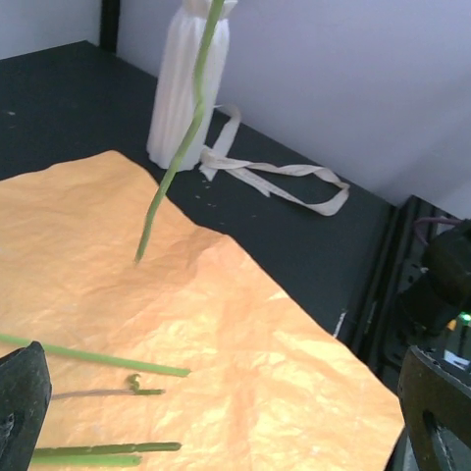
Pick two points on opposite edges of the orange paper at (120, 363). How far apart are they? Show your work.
Physical size ≈ 28.0 cm
Opposite edges: (42, 446), (235, 243)
Size in pixels = sqrt((235 - 42)^2 + (446 - 243)^2) = 280 px
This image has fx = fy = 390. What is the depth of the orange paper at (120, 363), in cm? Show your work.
Distance from the camera = focal length * physical size / size in pixels = 390 * 28.0 / 280 = 39.0 cm
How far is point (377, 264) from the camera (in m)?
0.565
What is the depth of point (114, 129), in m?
0.621
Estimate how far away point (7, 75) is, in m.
0.642
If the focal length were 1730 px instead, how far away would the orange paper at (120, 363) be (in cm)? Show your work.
Distance from the camera = focal length * physical size / size in pixels = 1730 * 28.0 / 280 = 173.0 cm
